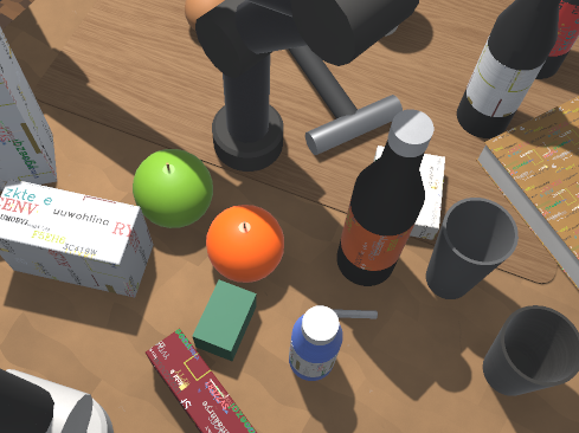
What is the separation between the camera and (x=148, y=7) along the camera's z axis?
0.819m

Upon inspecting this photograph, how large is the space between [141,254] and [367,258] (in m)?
0.217

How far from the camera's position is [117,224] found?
1.943 feet

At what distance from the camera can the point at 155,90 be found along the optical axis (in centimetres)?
76.2

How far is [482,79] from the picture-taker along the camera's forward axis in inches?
26.97

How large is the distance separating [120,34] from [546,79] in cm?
50.9

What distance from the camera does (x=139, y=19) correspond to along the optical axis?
2.658 feet

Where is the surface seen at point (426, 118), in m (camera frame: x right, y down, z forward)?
(0.098, -0.070, 0.476)

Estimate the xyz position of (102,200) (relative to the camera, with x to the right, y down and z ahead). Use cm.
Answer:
(-17.0, -1.4, 60.3)

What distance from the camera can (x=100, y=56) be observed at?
0.782 m

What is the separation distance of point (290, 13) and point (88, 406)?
1.075 feet

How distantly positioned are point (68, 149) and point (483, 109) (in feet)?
1.476

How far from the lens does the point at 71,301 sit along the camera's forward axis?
643mm

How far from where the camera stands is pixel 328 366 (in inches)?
22.87
